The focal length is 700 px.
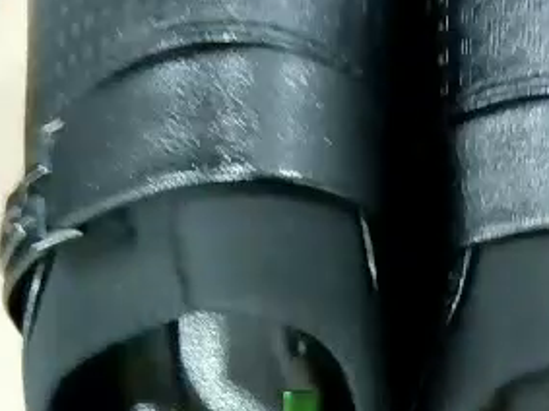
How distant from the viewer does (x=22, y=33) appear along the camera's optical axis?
11.40 inches

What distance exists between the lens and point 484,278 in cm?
10.6

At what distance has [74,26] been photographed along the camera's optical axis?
0.400ft

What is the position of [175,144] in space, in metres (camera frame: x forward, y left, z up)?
(0.107, 0.015, 0.009)

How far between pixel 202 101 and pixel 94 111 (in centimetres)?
2.0

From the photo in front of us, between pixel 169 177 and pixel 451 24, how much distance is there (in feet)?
0.191

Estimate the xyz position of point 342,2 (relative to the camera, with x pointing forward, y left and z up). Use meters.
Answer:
(0.119, -0.011, 0.035)

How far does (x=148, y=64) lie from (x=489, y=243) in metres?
0.062

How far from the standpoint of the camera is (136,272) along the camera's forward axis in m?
0.104

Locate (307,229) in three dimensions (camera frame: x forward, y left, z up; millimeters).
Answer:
(106, -5, -4)

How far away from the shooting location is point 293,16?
0.376ft

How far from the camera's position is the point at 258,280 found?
0.331 feet

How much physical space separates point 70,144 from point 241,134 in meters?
0.031

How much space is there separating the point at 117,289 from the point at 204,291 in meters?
0.015

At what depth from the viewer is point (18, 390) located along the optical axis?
287mm

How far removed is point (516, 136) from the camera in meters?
0.109

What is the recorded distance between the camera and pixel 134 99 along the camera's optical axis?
11.2 cm
